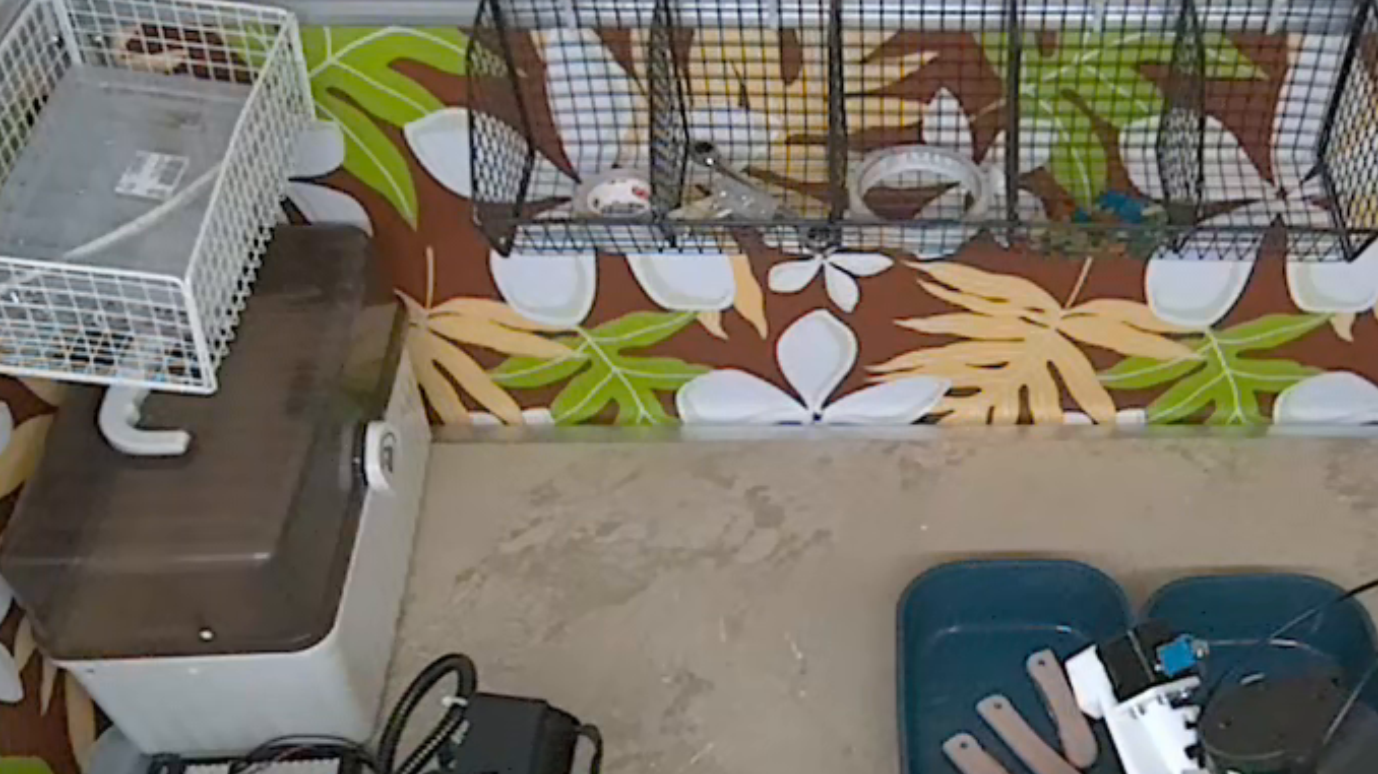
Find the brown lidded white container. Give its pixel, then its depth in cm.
(248, 559), 87.8 cm
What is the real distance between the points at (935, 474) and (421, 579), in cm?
41.0
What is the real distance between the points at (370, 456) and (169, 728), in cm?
22.6
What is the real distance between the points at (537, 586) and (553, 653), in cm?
6.6
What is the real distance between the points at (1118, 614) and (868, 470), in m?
0.281
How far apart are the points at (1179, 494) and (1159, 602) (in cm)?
18.4
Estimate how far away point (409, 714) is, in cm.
83.0
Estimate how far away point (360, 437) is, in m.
1.004
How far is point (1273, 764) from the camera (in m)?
0.572
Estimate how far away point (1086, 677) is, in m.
0.702
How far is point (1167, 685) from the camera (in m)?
0.679
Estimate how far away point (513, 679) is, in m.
1.072
